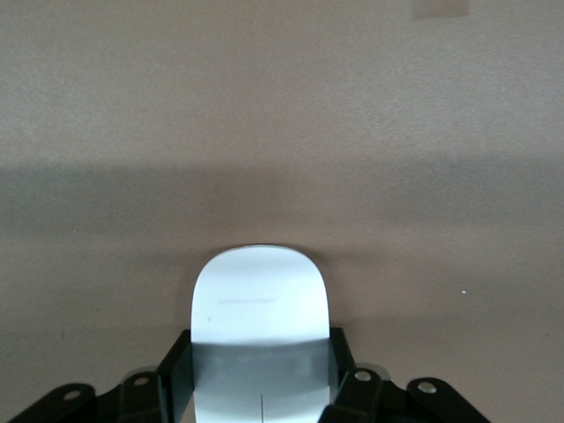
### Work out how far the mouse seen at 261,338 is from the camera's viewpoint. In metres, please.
approximately 0.141 metres

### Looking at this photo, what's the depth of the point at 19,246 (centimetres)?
approximately 14.2 centimetres

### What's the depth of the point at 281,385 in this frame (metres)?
approximately 0.142 metres

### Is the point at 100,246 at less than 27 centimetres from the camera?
yes

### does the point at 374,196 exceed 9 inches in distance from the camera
no

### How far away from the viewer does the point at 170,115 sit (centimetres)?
approximately 13.4 centimetres

